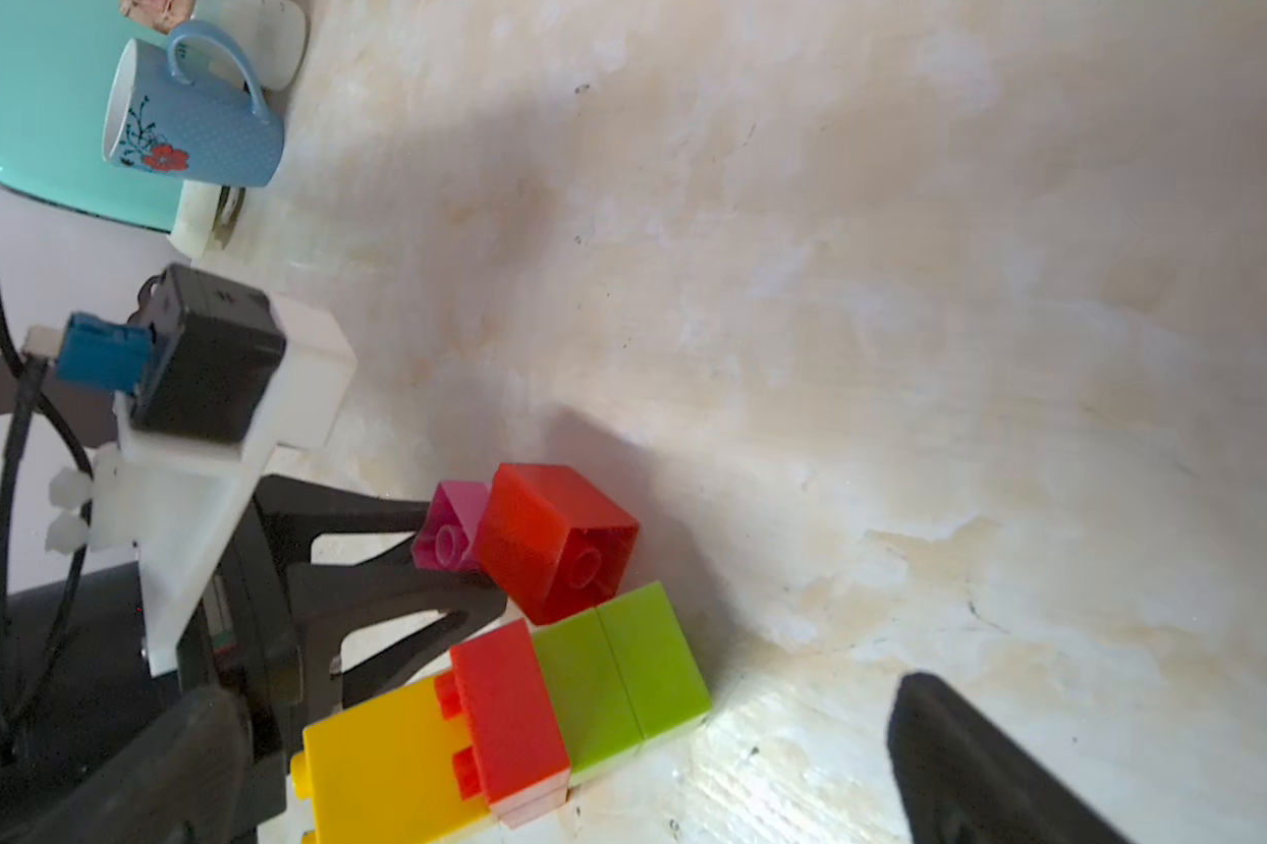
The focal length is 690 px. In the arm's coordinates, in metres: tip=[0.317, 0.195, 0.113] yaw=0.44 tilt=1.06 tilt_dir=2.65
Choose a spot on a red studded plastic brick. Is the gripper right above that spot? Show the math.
Red studded plastic brick: at (559, 537)
Going straight down, the gripper lands at: (881, 664)
Offset right in the picture ≈ -0.077 m
Offset up in the picture ≈ 0.029 m
Picture right, in the arm's axes = (cos(yaw), sin(yaw)) = (cos(0.44), sin(0.44)) = (0.905, 0.426)
Picture up, in the arm's axes = (-sin(yaw), cos(yaw)) = (-0.426, 0.905)
Move = offset right × picture right + offset up × picture up = -0.077 × (0.905, 0.426) + 0.029 × (-0.426, 0.905) = (-0.082, -0.007) m
Target = tip + move = (0.317, 0.195) + (-0.082, -0.007) = (0.235, 0.188) m
Distance to move = √((-0.082)² + (-0.007)²) = 0.082 m
Lined up (within 0.02 m)? 0.082 ≥ 0.02, so no
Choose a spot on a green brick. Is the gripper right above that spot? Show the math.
Green brick: at (640, 625)
Going straight down, the gripper lands at: (881, 664)
Offset right in the picture ≈ -0.051 m
Offset up in the picture ≈ 0.006 m
Picture right, in the arm's axes = (cos(yaw), sin(yaw)) = (cos(0.44), sin(0.44)) = (0.905, 0.426)
Picture up, in the arm's axes = (-sin(yaw), cos(yaw)) = (-0.426, 0.905)
Move = offset right × picture right + offset up × picture up = -0.051 × (0.905, 0.426) + 0.006 × (-0.426, 0.905) = (-0.049, -0.016) m
Target = tip + move = (0.317, 0.195) + (-0.049, -0.016) = (0.268, 0.179) m
Distance to move = √((-0.049)² + (-0.016)²) = 0.052 m
Lined up (within 0.02 m)? 0.052 ≥ 0.02, so no
